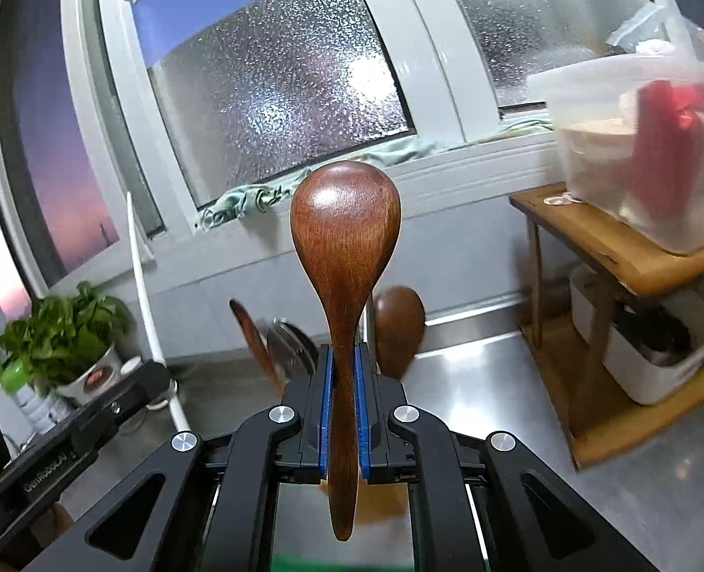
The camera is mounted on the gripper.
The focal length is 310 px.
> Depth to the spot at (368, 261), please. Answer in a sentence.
The depth is 114 mm.
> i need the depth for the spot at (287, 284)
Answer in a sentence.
That's 421 mm.
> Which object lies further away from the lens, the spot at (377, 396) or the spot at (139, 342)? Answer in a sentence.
The farther one is the spot at (139, 342).
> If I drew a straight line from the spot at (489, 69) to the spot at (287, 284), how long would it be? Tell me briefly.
394 mm or so.
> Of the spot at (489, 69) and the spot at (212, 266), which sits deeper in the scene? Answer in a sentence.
The spot at (212, 266) is farther.
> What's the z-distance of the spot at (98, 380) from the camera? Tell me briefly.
About 400 mm.
